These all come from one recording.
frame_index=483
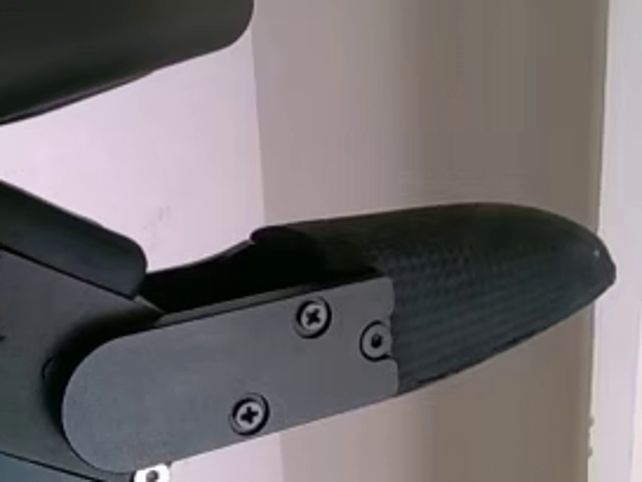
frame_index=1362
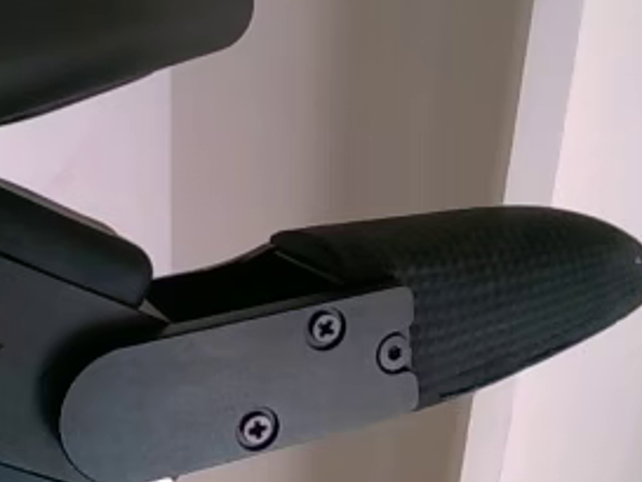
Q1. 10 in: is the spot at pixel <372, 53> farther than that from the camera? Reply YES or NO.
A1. YES.

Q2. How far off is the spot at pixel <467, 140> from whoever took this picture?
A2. Around 20.6 in.

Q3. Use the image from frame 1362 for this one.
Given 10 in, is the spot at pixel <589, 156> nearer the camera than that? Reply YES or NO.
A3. NO.

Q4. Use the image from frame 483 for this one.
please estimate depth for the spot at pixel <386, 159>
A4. Around 22.3 in.

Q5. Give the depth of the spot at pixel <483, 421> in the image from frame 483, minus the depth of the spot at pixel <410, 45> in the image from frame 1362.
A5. 4.3 in.

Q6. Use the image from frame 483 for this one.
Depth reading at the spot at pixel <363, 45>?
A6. Around 21.3 in.

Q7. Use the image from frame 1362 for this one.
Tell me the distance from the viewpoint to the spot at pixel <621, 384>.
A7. Around 23.6 in.

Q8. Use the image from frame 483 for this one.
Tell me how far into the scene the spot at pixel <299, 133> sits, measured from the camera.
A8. Around 22.4 in.

